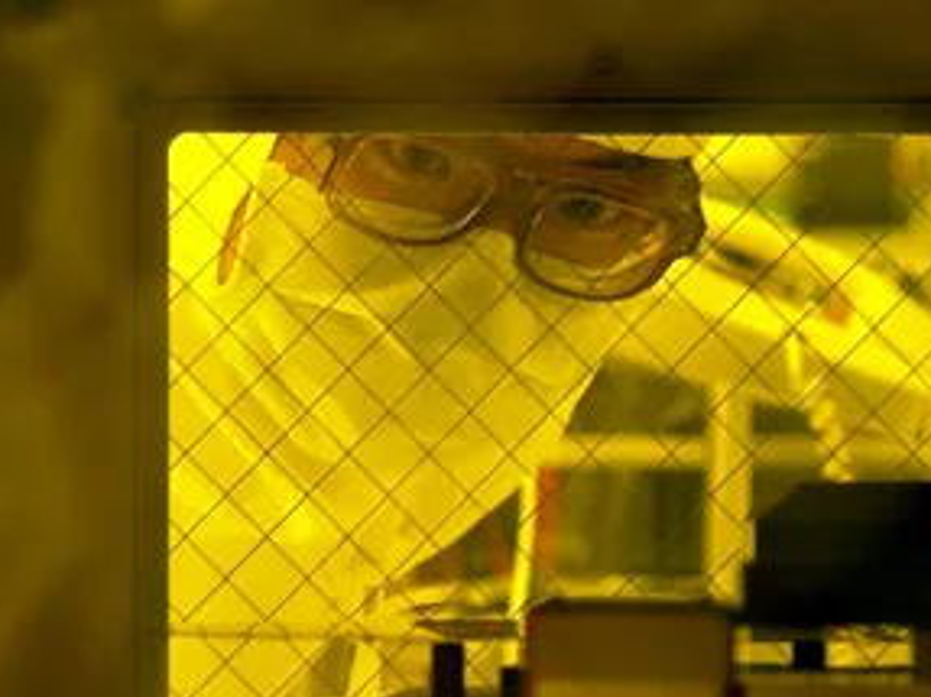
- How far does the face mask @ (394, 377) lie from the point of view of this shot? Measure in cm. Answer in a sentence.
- In this image, the depth of the face mask @ (394, 377) is roughly 111.8 cm.
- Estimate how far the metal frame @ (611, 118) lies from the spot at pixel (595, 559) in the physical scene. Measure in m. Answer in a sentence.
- The metal frame @ (611, 118) lies at a distance from the spot at pixel (595, 559) of about 0.156 m.
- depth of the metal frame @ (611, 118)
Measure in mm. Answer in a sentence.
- The camera sees the metal frame @ (611, 118) at a depth of 1100 mm.
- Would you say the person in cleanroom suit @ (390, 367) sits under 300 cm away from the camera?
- yep
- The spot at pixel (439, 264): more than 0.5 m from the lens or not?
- yep
